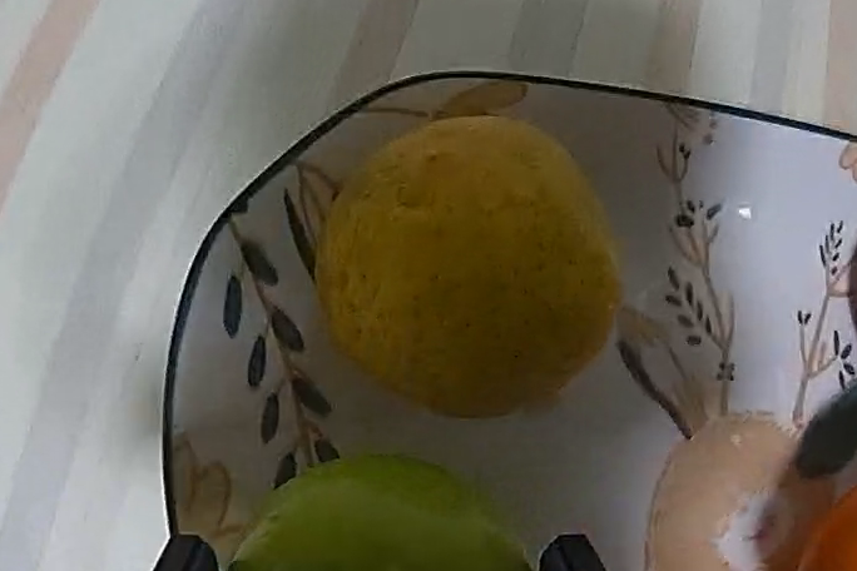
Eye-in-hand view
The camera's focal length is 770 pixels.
- From where this photo was taken, how far away is the yellow lemon at x=469, y=259? Use a full sentence.
- From the lens, the yellow lemon at x=469, y=259 is about 124 mm away.
- Tell me if the yellow lemon at x=469, y=259 would slide into a 100 mm opening without touching the sides.
- yes
- What's the depth to the oval floral plate at x=706, y=440? Use a full sentence.
- The distance between the camera and the oval floral plate at x=706, y=440 comes out to 182 mm.
